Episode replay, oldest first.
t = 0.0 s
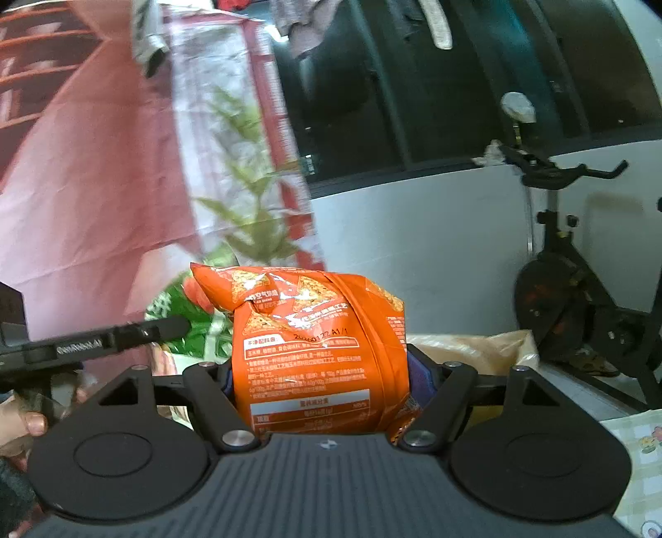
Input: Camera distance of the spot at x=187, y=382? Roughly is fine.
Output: 8cm
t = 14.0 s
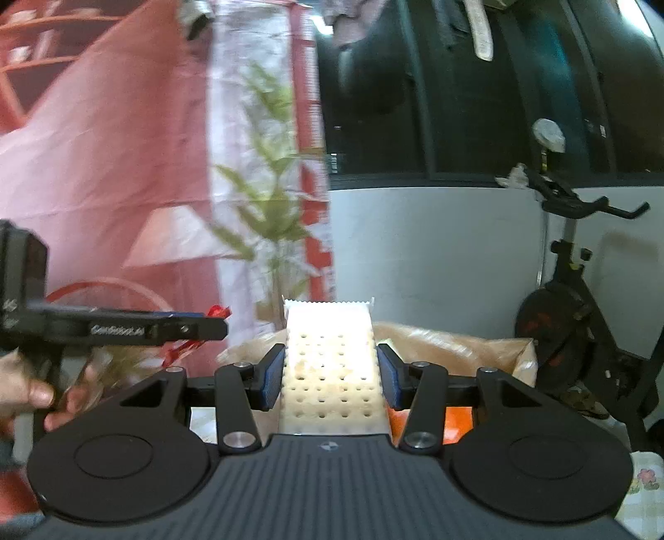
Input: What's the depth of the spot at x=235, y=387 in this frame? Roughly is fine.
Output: 8cm
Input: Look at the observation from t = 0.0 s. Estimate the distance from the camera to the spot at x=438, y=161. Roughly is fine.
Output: 139cm
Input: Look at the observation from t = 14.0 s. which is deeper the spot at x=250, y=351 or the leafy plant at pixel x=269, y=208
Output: the leafy plant at pixel x=269, y=208
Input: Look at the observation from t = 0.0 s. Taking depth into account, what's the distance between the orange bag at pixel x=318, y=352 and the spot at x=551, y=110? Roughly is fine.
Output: 183cm
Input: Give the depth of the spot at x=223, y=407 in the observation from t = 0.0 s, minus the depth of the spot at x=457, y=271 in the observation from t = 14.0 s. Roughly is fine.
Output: -125cm
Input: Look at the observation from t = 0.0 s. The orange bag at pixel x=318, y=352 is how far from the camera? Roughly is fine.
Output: 10cm
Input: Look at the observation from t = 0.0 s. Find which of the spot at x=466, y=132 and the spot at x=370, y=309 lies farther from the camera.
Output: the spot at x=466, y=132
